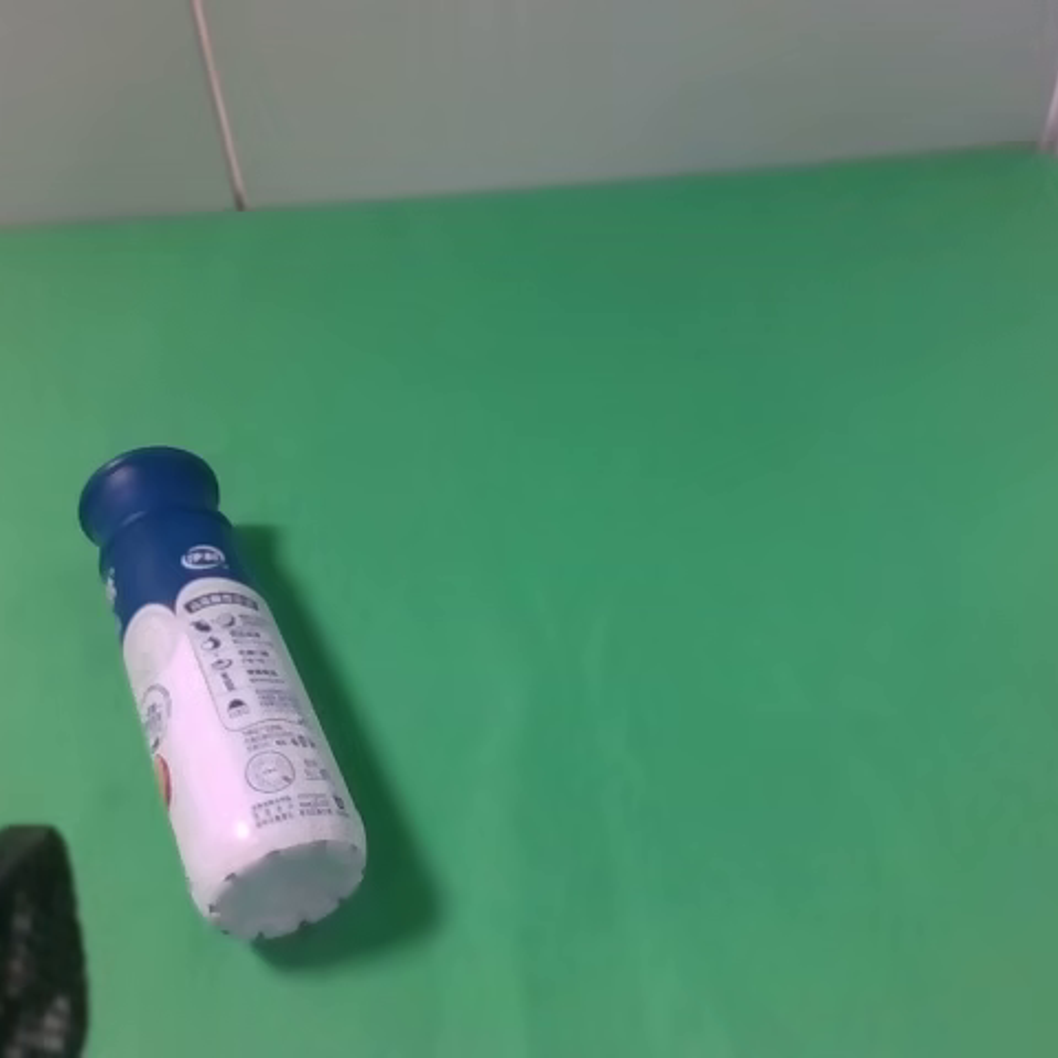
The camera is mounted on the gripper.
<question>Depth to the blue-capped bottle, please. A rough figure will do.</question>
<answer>Approx. 395 millimetres.</answer>
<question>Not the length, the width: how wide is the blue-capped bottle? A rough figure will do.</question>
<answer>Approx. 48 millimetres.</answer>
